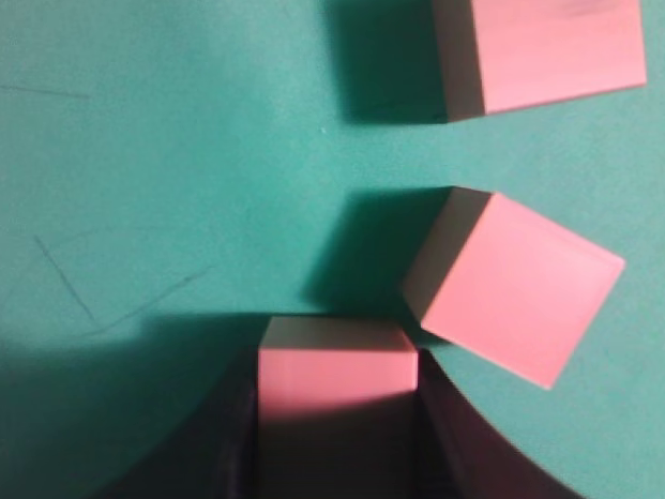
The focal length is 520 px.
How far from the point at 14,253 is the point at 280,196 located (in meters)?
0.066

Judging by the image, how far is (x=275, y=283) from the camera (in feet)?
0.435

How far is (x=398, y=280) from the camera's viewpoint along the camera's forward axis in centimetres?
13.3

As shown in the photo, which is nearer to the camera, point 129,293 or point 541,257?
point 541,257

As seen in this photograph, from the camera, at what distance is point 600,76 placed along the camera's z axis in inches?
3.83

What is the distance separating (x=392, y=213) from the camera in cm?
13.0

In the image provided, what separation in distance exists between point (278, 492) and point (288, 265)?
5.2 centimetres

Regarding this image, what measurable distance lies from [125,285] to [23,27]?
64mm

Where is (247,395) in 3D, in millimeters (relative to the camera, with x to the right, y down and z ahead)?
(-15, 26, 95)

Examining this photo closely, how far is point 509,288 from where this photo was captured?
4.11 inches

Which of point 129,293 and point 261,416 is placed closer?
point 261,416

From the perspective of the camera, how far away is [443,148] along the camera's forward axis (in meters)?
0.128

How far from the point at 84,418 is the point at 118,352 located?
20mm

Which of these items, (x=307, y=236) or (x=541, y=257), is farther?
(x=307, y=236)

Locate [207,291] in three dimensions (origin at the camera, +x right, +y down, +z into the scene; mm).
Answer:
(-31, 11, 132)

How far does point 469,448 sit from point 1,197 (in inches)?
4.62

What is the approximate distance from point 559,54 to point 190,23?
8.0 centimetres

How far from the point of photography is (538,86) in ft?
0.319

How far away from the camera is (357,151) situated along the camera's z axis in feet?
0.417

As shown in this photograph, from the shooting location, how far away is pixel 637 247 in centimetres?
13.4

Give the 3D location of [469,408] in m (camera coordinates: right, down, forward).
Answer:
(0.023, 0.027, 0.091)
